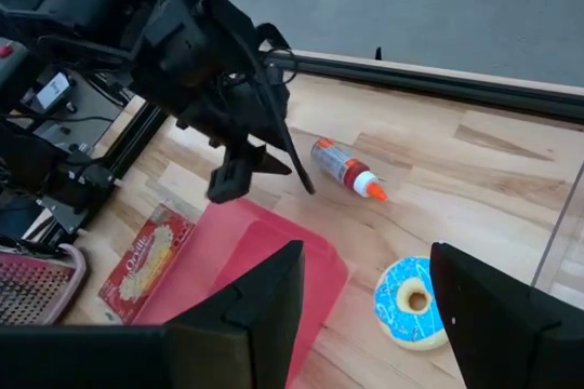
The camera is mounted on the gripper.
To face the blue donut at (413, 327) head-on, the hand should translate 2.2 in right and 6.1 in down.
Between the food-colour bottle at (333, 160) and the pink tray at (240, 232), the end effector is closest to the food-colour bottle.
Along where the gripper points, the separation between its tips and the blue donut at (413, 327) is 5.8 in.
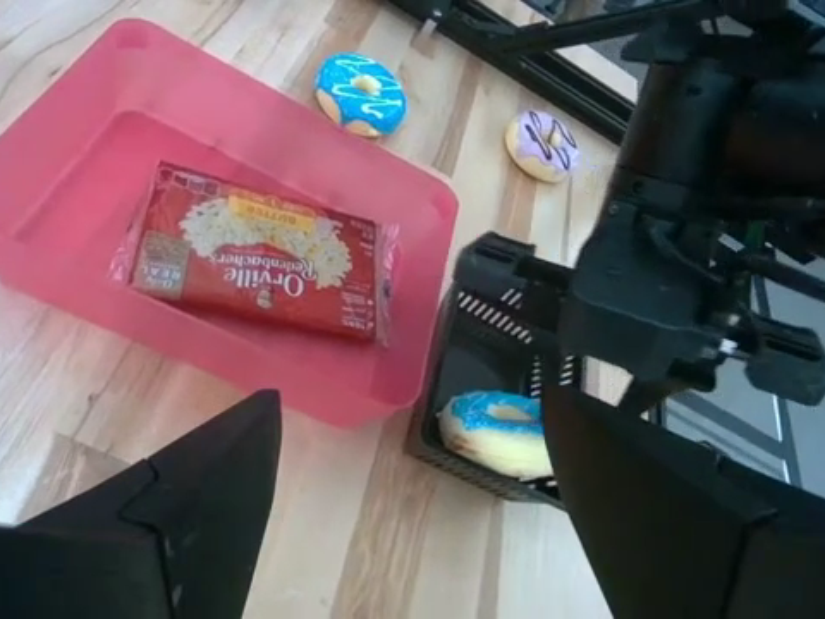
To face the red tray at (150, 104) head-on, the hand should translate 6.7 in left and 2.4 in up.
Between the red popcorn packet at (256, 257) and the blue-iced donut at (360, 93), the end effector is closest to the red popcorn packet.
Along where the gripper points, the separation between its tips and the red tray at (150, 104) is 13.0 in.
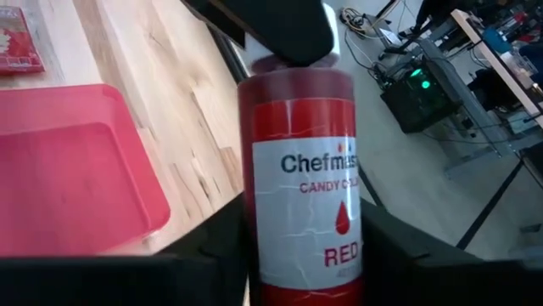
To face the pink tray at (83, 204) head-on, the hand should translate 9.0 in left and 4.2 in down.
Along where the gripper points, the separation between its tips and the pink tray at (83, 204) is 7.1 in.
